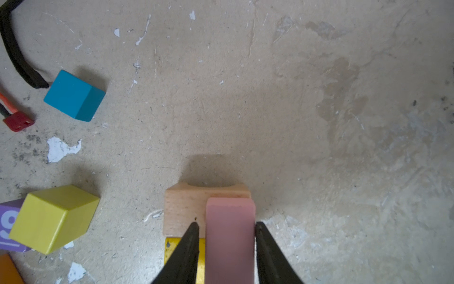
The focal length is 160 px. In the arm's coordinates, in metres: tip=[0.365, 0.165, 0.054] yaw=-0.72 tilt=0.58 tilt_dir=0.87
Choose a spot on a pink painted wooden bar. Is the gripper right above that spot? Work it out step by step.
Pink painted wooden bar: at (229, 241)
Going straight down, the gripper lands at: (224, 232)
Offset right in the picture: about 0.003 m
Offset up in the picture: about -0.004 m
Picture right, in the arm's axes = (cos(yaw), sin(yaw)) = (cos(-0.72), sin(-0.72)) = (0.752, -0.659)
Picture up, in the arm's axes = (-sin(yaw), cos(yaw)) = (0.659, 0.752)
Move = offset right * picture right + offset up * picture up = 0.003 * (0.752, -0.659) + (-0.004) * (0.659, 0.752) = (0.000, -0.005) m
New position = tip + move = (0.365, 0.165) + (0.000, -0.005) = (0.365, 0.160) m
Distance to move = sqrt(0.000^2 + (-0.005)^2) = 0.005 m
Lined up (within 0.02 m)? 0.005 < 0.02, so yes
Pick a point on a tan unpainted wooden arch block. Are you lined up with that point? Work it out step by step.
Tan unpainted wooden arch block: at (184, 209)
Going straight down, the gripper lands at: (224, 232)
Offset right in the picture: about -0.028 m
Offset up in the picture: about 0.009 m
Picture right, in the arm's axes = (cos(yaw), sin(yaw)) = (cos(-0.72), sin(-0.72)) = (0.752, -0.659)
Picture up, in the arm's axes = (-sin(yaw), cos(yaw)) = (0.659, 0.752)
Move = offset right * picture right + offset up * picture up = -0.028 * (0.752, -0.659) + 0.009 * (0.659, 0.752) = (-0.015, 0.025) m
New position = tip + move = (0.365, 0.165) + (-0.015, 0.025) = (0.350, 0.190) m
Distance to move = sqrt((-0.015)^2 + 0.025^2) = 0.029 m
Lined up (within 0.02 m)? 0.029 >= 0.02, so no
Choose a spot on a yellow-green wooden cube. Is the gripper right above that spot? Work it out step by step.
Yellow-green wooden cube: at (51, 219)
Going straight down, the gripper lands at: (224, 232)
Offset right in the picture: about -0.116 m
Offset up in the picture: about 0.003 m
Picture right, in the arm's axes = (cos(yaw), sin(yaw)) = (cos(-0.72), sin(-0.72)) = (0.752, -0.659)
Picture up, in the arm's axes = (-sin(yaw), cos(yaw)) = (0.659, 0.752)
Move = offset right * picture right + offset up * picture up = -0.116 * (0.752, -0.659) + 0.003 * (0.659, 0.752) = (-0.085, 0.079) m
New position = tip + move = (0.365, 0.165) + (-0.085, 0.079) = (0.280, 0.244) m
Distance to move = sqrt((-0.085)^2 + 0.079^2) = 0.116 m
Lined up (within 0.02 m)? 0.116 >= 0.02, so no
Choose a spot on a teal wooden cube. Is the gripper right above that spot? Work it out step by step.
Teal wooden cube: at (73, 95)
Going straight down, the gripper lands at: (224, 232)
Offset right in the picture: about -0.122 m
Offset up in the picture: about 0.089 m
Picture right, in the arm's axes = (cos(yaw), sin(yaw)) = (cos(-0.72), sin(-0.72)) = (0.752, -0.659)
Picture up, in the arm's axes = (-sin(yaw), cos(yaw)) = (0.659, 0.752)
Move = offset right * picture right + offset up * picture up = -0.122 * (0.752, -0.659) + 0.089 * (0.659, 0.752) = (-0.033, 0.147) m
New position = tip + move = (0.365, 0.165) + (-0.033, 0.147) = (0.332, 0.312) m
Distance to move = sqrt((-0.033)^2 + 0.147^2) = 0.151 m
Lined up (within 0.02 m)? 0.151 >= 0.02, so no
